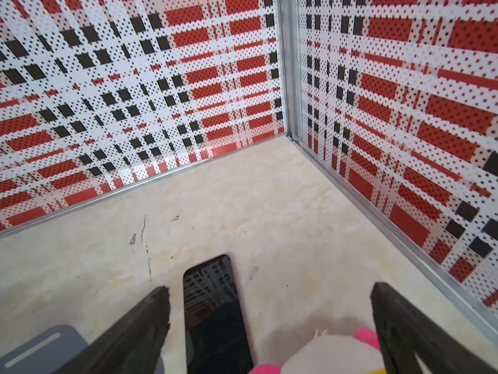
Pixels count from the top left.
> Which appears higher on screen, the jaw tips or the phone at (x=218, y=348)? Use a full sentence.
In the photo, the jaw tips appear higher than the phone at (x=218, y=348).
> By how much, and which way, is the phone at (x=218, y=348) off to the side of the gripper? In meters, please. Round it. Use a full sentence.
To line the gripper up with the phone at (x=218, y=348), it needs to move 0.06 meters to the left.
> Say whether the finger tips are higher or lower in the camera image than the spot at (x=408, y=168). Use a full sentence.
In the camera image, the finger tips appear lower than the spot at (x=408, y=168).
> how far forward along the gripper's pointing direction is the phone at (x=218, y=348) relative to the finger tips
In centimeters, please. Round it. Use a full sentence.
The fingertips would come level with the phone at (x=218, y=348) after a forward move of 8 centimeters.
